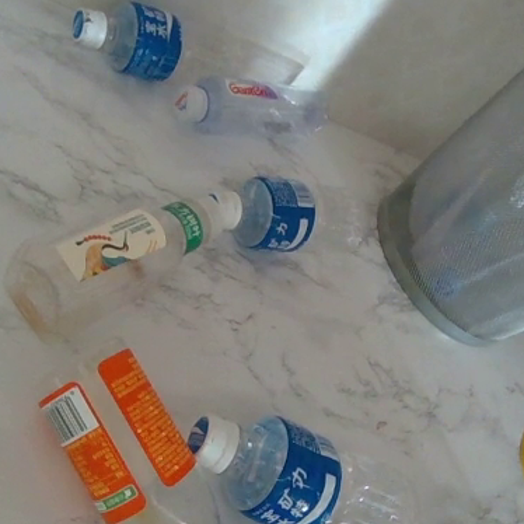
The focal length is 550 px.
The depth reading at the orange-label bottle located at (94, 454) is 28.2 cm.
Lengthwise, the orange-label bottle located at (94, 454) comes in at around 7.5 cm.
